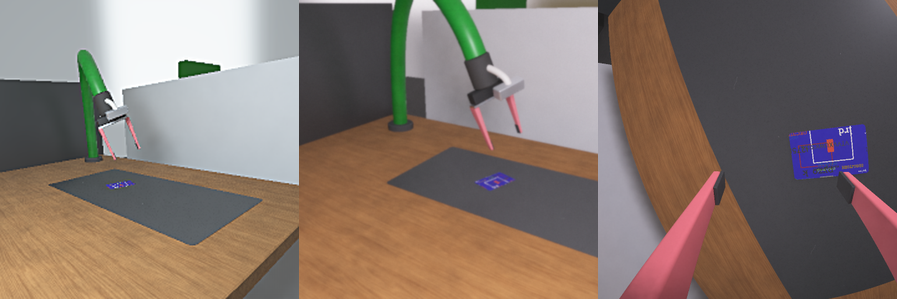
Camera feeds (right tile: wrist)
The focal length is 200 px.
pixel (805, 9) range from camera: 187 millimetres
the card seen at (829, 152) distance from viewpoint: 202 millimetres
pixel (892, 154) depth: 175 millimetres
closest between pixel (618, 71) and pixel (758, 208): Pixel (758, 208)
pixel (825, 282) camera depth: 224 millimetres
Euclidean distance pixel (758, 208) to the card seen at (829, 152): 113 millimetres
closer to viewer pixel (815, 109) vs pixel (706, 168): Pixel (815, 109)
